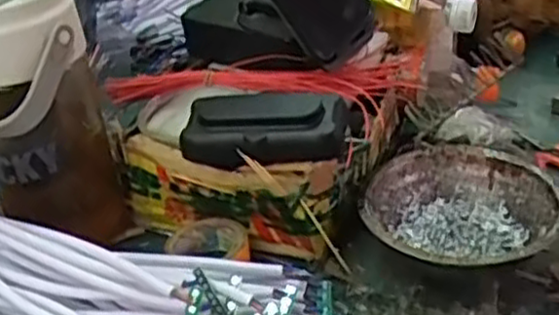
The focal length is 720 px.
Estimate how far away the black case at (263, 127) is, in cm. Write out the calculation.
Endpoints: (179, 136), (347, 124)
Actual size ≈ 11.1 cm
Size in the image = √((347 - 179)² + (136 - 124)²) = 168 px
Distance from the camera = focal length × actual size / size in the image = 720 × 11.1 / 168 = 47.6 cm
